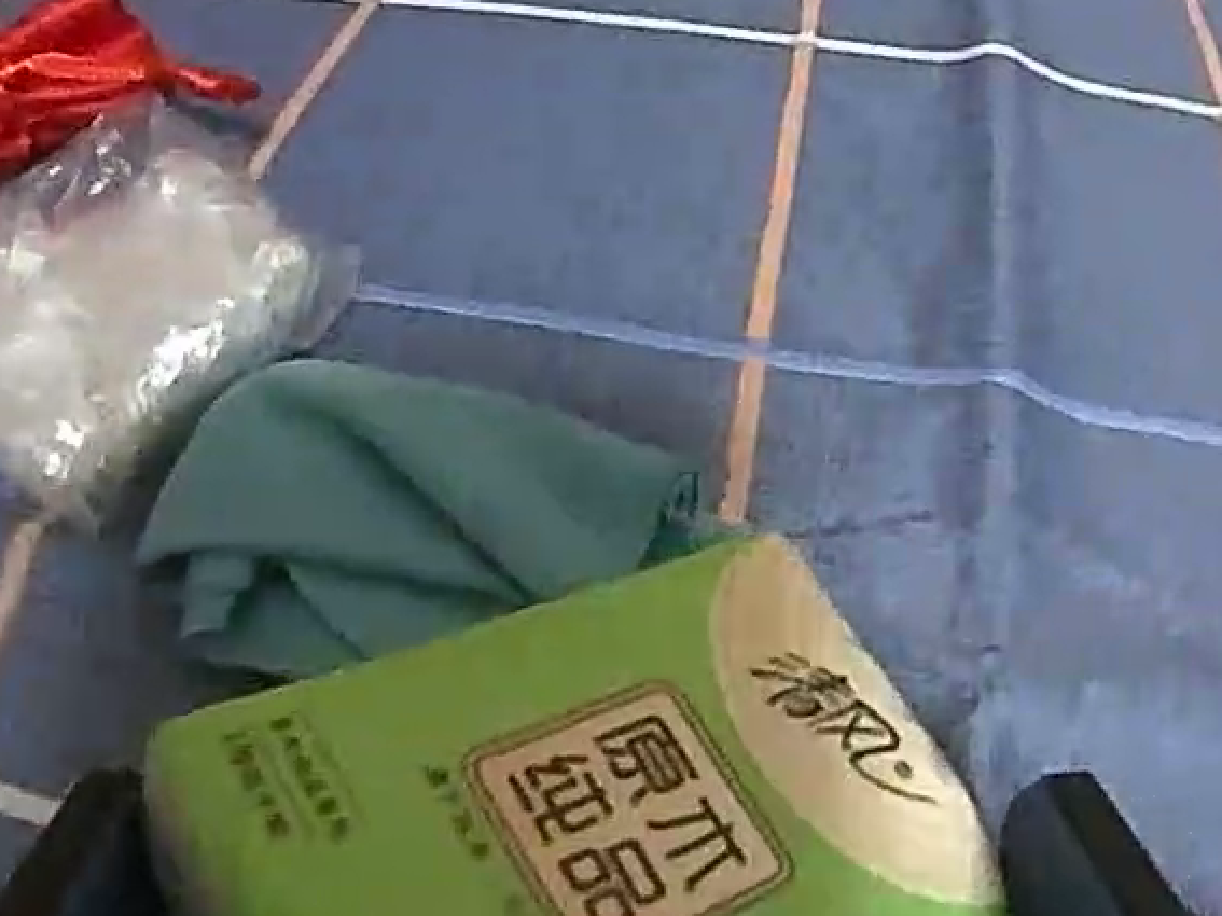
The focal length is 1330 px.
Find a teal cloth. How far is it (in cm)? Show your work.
Location: (345, 516)
Edge pixels: (145, 570), (587, 425)
Size in pixels = sqrt((587 - 145)**2 + (570 - 425)**2) = 465 px
Physical size ~ 5.7 cm
Distance from the camera = focal length * physical size / size in pixels = 1330 * 5.7 / 465 = 16.3 cm
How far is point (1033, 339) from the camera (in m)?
0.194
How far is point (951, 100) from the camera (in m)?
0.238
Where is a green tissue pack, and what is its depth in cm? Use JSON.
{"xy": [524, 895], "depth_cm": 10.1}
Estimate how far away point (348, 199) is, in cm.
21.8
